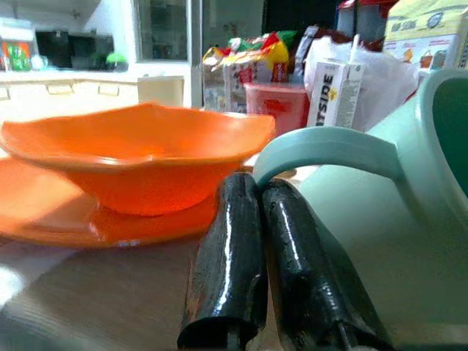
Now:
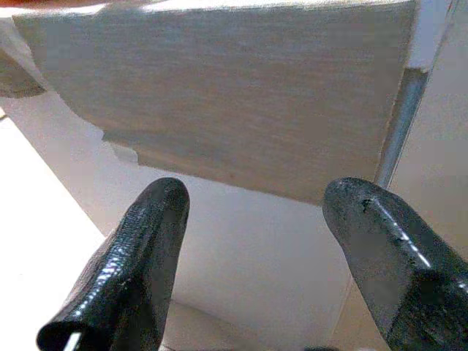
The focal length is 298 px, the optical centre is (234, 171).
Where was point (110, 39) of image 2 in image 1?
out of view
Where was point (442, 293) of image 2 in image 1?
on the gripper
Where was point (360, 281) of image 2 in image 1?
on the gripper
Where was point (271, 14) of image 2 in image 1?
out of view
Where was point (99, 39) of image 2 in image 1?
out of view
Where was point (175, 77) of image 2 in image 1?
out of view
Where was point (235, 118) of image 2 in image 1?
out of view
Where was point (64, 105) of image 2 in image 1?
out of view
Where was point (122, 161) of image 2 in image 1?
out of view
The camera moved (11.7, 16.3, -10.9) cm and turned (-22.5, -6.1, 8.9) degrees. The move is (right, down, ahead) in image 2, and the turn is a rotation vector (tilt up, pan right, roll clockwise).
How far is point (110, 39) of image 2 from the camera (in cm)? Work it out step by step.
In image 1: out of view, so can't triangulate
Depth ≈ 23.9 cm
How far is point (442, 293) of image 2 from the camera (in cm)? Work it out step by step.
In image 1: it moves with the camera, so can't triangulate
Depth ≈ 5.7 cm
